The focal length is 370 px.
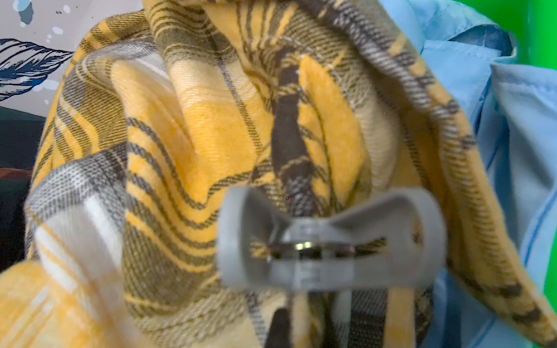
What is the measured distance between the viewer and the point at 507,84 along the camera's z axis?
4.53 inches

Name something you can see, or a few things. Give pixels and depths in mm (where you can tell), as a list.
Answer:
- yellow plaid shirt (223, 62)
- light blue shirt (528, 132): 108 mm
- grey clothespin (330, 241)

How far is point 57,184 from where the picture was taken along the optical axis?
0.468ft

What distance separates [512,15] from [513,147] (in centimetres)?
10.9

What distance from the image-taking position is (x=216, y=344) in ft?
0.38

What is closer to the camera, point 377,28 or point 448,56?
point 377,28

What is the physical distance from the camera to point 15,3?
1.856ft

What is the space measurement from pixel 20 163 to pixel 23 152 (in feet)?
0.04

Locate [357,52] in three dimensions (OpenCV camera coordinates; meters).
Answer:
(0.020, -0.030, 0.092)

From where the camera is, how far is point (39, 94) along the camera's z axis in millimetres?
606

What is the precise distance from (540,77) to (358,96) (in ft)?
0.19

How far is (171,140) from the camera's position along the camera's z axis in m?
0.13

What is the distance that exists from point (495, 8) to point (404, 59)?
0.512 feet

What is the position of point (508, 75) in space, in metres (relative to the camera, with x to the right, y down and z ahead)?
(0.073, -0.030, 0.113)

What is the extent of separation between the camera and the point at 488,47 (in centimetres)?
19.3

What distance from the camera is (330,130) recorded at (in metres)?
0.09
